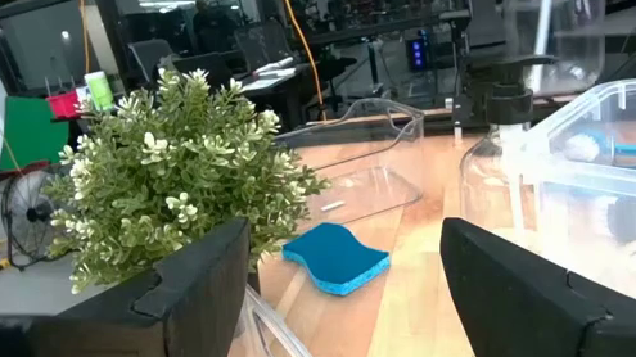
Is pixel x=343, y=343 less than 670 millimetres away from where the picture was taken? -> Yep.
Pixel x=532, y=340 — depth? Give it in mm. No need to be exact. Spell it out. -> Seventy-one millimetres.
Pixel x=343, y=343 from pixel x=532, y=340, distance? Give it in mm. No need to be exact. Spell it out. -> Two hundred seventy-nine millimetres.
